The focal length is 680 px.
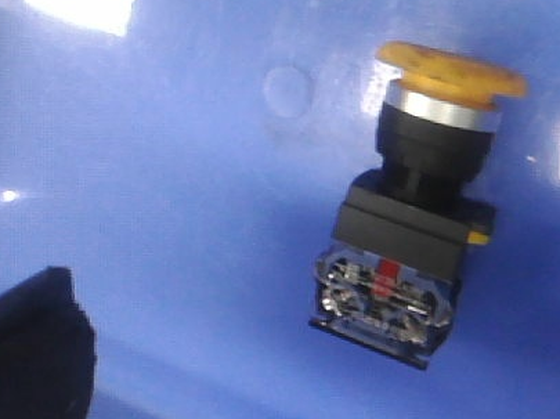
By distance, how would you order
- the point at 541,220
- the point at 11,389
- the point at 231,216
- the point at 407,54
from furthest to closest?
the point at 231,216 → the point at 541,220 → the point at 407,54 → the point at 11,389

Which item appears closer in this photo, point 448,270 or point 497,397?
point 448,270

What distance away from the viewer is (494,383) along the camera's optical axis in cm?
19.5

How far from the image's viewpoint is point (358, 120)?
0.20 metres

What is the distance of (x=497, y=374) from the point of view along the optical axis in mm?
194

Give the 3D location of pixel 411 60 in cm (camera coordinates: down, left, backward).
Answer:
(-3.6, -3.1, -15.8)

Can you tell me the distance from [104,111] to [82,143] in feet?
0.04

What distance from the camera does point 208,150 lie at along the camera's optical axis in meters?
0.21

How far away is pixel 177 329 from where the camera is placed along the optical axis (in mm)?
226

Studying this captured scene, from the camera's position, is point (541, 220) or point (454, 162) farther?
point (541, 220)

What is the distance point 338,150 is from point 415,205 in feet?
0.13

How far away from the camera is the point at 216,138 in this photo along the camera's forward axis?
213 millimetres

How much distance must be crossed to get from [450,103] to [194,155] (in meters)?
0.09

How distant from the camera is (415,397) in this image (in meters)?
0.20

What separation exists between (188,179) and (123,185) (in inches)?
0.89

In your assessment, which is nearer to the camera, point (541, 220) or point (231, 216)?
point (541, 220)

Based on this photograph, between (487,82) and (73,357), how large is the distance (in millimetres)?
106

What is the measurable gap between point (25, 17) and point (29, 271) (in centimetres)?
8.4

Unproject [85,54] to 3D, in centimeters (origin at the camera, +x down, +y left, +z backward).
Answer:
(-5.0, 6.2, -22.3)

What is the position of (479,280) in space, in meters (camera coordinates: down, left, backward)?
(0.020, -0.058, -0.193)

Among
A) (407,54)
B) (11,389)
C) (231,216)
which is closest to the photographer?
(11,389)

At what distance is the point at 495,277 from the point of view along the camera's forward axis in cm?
19.2

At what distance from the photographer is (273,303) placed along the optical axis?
214 mm
